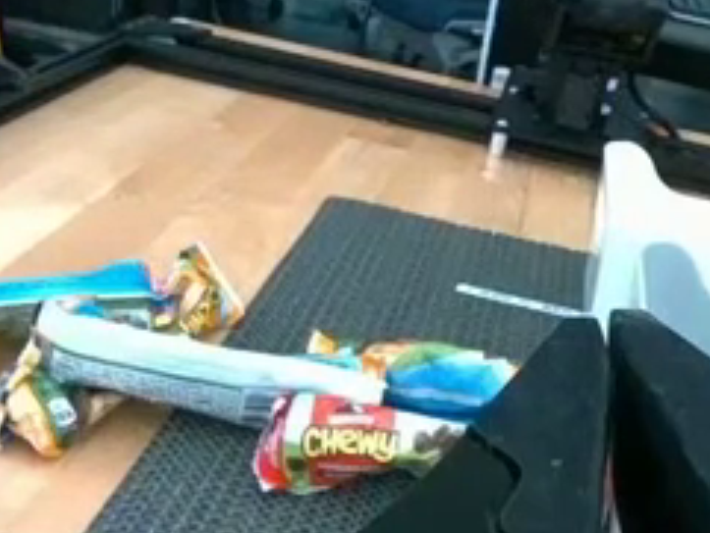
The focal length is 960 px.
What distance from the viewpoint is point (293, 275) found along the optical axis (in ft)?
1.75

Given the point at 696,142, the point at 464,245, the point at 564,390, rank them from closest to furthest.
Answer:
the point at 564,390
the point at 464,245
the point at 696,142

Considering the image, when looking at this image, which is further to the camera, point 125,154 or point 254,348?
point 125,154

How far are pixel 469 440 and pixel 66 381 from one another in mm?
342

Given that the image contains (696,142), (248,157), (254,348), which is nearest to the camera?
(254,348)

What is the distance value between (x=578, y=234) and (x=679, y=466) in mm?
590

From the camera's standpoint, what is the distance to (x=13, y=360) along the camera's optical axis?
434 mm

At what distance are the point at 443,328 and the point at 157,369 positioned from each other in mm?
170

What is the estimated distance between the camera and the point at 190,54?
0.83 meters

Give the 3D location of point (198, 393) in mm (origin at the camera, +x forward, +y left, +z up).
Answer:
(392, 59, -49)

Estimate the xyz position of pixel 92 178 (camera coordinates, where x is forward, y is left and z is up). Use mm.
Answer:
(612, 158, 56)

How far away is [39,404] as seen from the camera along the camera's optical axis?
38.2cm

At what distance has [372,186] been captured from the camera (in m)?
0.67

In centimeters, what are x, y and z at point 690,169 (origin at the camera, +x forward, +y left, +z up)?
(75.1, -27.6, 7.9)

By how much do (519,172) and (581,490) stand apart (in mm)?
691

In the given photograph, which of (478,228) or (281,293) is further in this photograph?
(478,228)

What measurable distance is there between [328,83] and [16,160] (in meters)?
0.29

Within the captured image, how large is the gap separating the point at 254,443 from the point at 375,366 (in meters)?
0.06

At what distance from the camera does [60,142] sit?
0.65 meters

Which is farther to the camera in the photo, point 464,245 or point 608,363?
point 464,245

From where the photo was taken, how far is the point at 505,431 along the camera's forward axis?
0.244 feet

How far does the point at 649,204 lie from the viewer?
49.1 cm

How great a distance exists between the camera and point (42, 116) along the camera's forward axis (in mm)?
687
